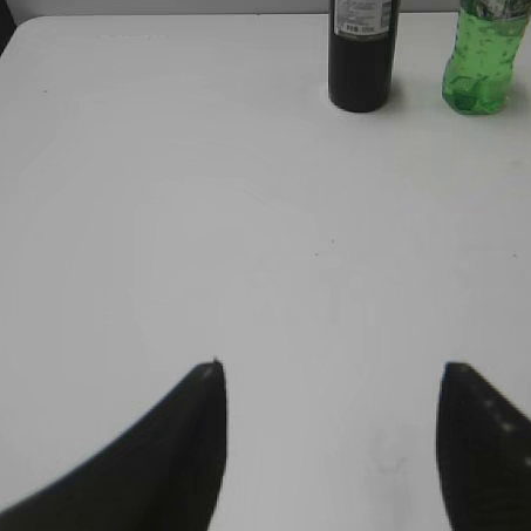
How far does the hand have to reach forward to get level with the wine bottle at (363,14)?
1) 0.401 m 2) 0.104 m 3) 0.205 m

1

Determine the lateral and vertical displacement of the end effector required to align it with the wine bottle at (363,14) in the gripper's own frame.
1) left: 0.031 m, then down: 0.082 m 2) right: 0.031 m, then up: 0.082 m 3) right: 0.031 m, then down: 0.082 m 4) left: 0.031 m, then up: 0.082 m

2

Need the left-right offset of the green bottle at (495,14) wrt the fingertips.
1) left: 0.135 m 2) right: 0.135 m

2

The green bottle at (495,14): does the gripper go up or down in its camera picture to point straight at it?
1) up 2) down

1

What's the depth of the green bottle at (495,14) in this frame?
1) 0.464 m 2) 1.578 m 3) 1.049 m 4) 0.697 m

1

